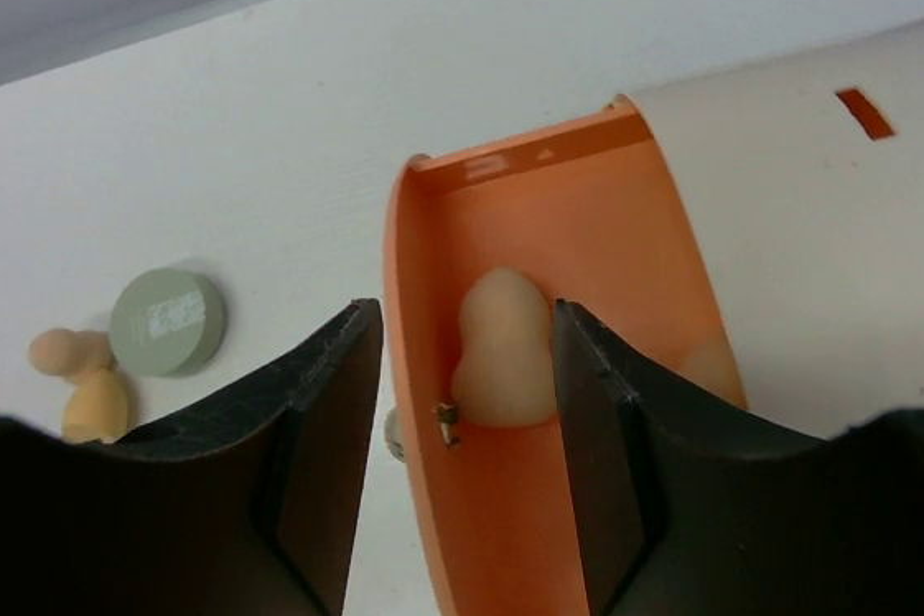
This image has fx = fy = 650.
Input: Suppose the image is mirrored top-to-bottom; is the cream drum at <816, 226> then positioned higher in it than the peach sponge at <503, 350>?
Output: no
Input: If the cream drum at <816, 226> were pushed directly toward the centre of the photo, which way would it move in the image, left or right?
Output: left
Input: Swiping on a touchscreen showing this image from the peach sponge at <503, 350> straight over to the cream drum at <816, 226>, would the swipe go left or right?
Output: right
